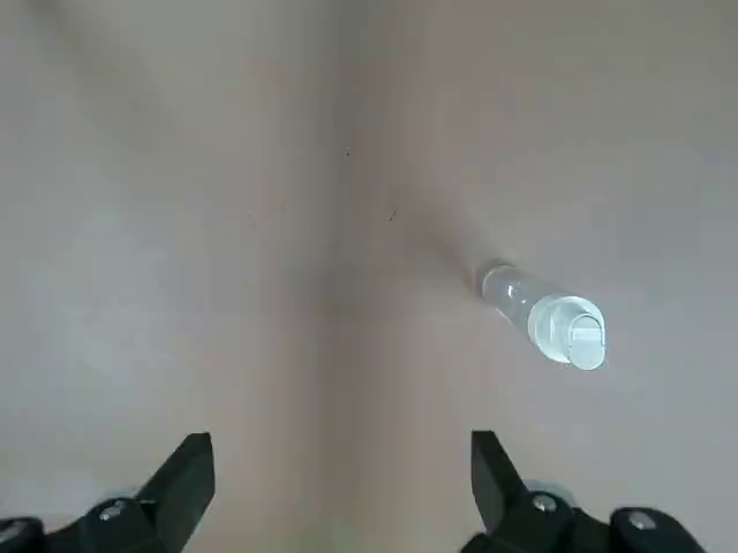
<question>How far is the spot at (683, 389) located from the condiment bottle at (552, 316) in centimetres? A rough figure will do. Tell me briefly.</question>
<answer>Roughly 38cm.</answer>
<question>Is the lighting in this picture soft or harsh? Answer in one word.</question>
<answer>Soft</answer>
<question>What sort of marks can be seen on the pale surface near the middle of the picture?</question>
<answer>A few tiny dark specks</answer>
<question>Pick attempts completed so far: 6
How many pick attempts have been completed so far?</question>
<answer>6 pick attempts have been completed so far.</answer>
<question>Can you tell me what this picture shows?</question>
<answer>A small clear bottle with a white cap lies on a plain pale surface, with two black gripper fingers reaching in from the bottom edge.</answer>
